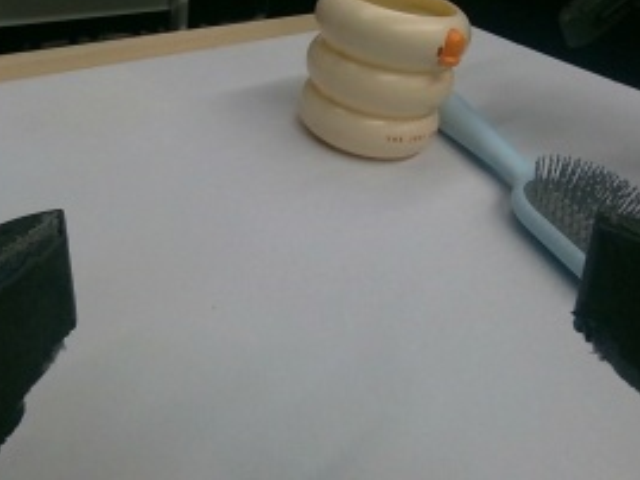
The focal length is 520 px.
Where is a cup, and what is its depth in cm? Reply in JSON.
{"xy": [381, 72], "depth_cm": 31.8}
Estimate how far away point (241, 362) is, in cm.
20.7
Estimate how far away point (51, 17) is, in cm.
159.5
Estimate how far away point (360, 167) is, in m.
0.35
